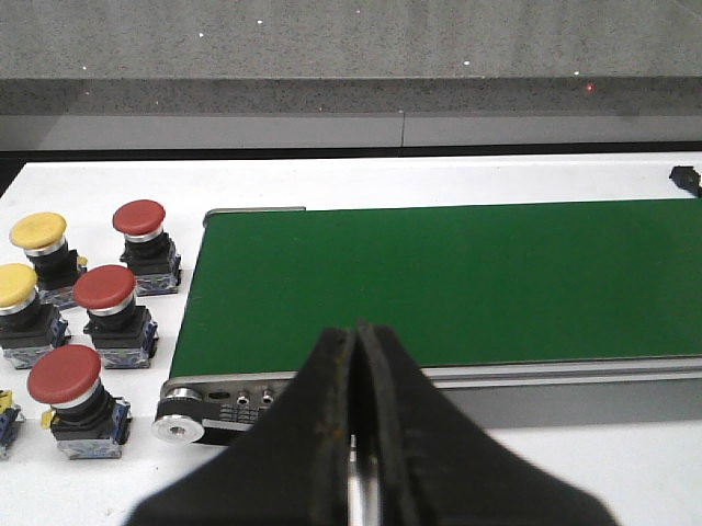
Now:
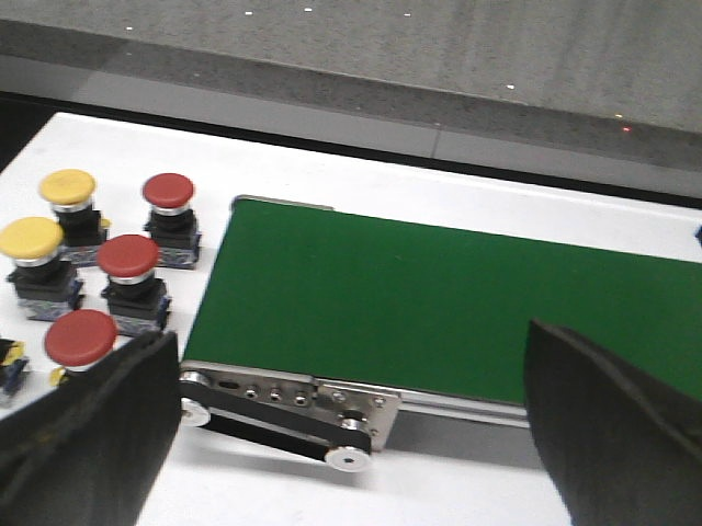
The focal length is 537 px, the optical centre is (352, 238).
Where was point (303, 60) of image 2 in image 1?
[257, 71]
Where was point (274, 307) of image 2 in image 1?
[256, 312]
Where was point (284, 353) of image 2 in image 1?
[271, 355]
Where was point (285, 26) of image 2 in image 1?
[236, 42]
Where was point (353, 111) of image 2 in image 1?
[315, 112]
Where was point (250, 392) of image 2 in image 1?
[242, 399]
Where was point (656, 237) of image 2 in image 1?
[635, 186]
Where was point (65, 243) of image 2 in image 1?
[44, 287]
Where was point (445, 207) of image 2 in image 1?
[422, 192]
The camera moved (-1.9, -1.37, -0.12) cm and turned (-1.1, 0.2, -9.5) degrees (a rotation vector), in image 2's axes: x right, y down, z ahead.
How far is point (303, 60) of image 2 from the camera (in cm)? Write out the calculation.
In image 1: (257, 71)
Lens distortion: small
Corrected for the turn = (257, 71) rotated by (1.1, -0.2, 9.5) degrees = (284, 46)
Parallax in x = 284 - 303 = -19 px
Pixels from centre = 284 - 352 = -68 px
Depth = (focal length * move right - pixels from centre * move ahead) / parallax = (537 * (-1.9) - (-68) * (-0.12)) / (-19) = (-1020.3 - 8.16) / (-19) = -1028.46 / (-19) = 54.1 cm
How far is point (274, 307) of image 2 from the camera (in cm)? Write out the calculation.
In image 1: (256, 312)
Lens distortion: small
Corrected for the turn = (256, 312) rotated by (1.1, -0.2, 9.5) degrees = (244, 285)
Parallax in x = 244 - 274 = -30 px
Pixels from centre = 244 - 352 = -108 px
Depth = (focal length * move right - pixels from centre * move ahead) / parallax = (537 * (-1.9) - (-108) * (-0.12)) / (-30) = (-1020.3 - 12.96) / (-30) = -1033.26 / (-30) = 34.4 cm
